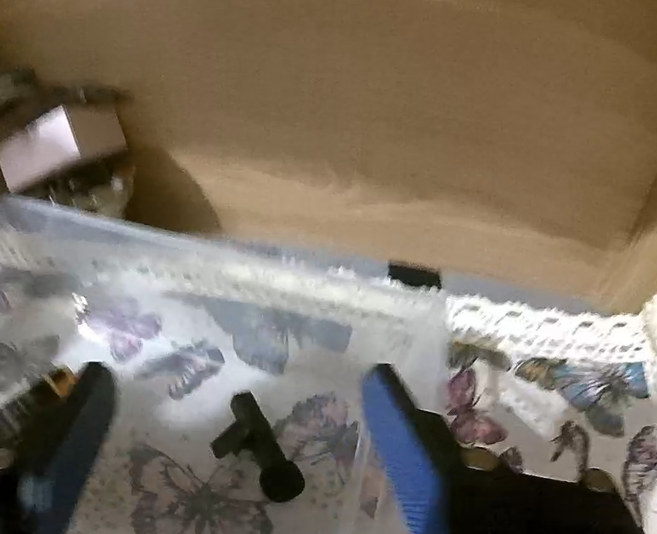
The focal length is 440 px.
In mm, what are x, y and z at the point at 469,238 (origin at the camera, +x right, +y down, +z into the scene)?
(115, -23, 343)

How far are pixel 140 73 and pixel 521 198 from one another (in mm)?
302

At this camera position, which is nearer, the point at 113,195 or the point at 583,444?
the point at 583,444

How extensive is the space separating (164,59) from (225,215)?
136mm

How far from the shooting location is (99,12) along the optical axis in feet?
0.801

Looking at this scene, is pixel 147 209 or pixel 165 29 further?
pixel 147 209

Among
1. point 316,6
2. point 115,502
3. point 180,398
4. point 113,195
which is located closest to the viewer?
point 115,502

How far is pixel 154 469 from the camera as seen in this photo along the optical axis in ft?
0.604

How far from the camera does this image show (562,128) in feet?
0.911

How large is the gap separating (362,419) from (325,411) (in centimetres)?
2.1

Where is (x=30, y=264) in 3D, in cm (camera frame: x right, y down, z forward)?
(-20.2, -0.1, 24.9)

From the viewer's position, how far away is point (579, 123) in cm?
27.2

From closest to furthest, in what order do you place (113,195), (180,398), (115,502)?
(115,502)
(180,398)
(113,195)

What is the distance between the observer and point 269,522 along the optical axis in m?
0.177

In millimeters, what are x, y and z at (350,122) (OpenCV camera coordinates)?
(18, -100, 295)

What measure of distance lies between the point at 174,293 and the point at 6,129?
0.167 m

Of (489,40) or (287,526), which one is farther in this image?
(489,40)

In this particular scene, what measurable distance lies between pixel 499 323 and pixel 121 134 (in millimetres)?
311

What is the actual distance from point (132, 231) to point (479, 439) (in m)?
0.222

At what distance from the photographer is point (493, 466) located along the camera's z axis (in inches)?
3.00

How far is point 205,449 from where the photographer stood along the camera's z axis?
19.8 cm

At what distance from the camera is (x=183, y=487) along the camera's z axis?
181mm

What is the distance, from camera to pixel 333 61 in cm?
26.8
